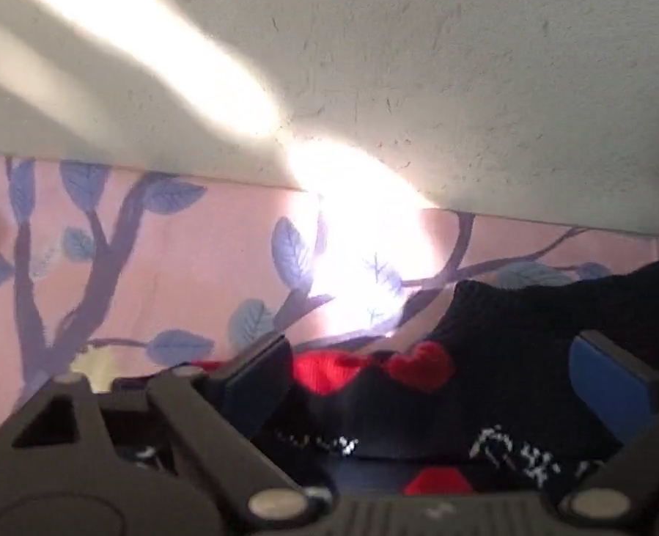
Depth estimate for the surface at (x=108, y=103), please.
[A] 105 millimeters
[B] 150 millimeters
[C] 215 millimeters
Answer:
[C]
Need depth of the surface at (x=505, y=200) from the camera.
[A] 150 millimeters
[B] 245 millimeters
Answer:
[B]
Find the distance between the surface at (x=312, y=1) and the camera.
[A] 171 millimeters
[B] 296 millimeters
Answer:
[A]
